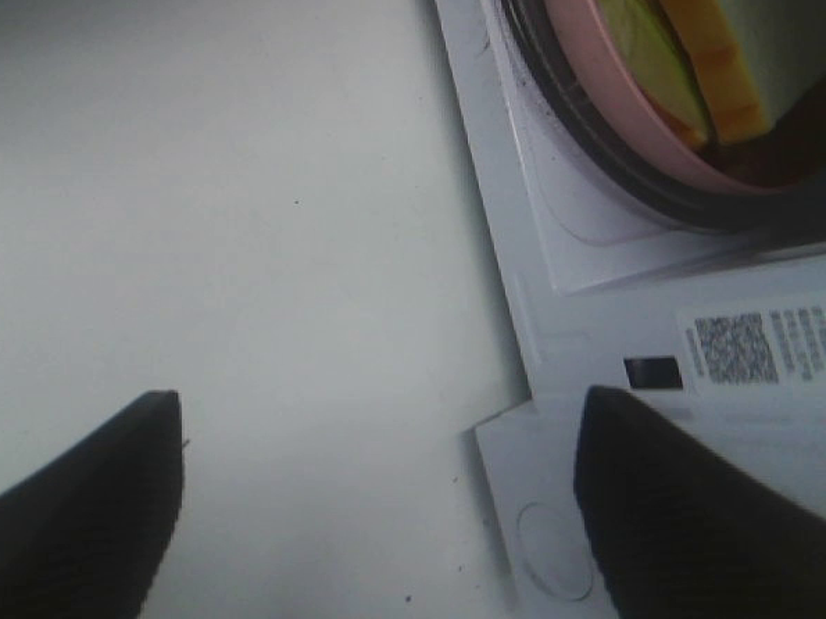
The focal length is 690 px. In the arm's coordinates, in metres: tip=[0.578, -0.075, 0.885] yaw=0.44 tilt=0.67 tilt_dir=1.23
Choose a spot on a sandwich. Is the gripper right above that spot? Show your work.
Sandwich: pixel (722, 36)
Where the gripper would land: (173, 379)
Error right in the picture ≈ 0.188 m
Error up in the picture ≈ 0.135 m
Picture right, in the arm's axes = (cos(yaw), sin(yaw)) = (cos(0.44), sin(0.44)) = (0.905, 0.426)
Picture up, in the arm's axes = (-sin(yaw), cos(yaw)) = (-0.426, 0.905)
Move = error right × picture right + error up × picture up = 0.188 × (0.905, 0.426) + 0.135 × (-0.426, 0.905) = (0.113, 0.202) m
New position = tip + move = (0.578, -0.075) + (0.113, 0.202) = (0.691, 0.127) m
Distance to move = √(0.113² + 0.202²) = 0.231 m
Lined up (within 0.02 m)? 0.231 ≥ 0.02, so no
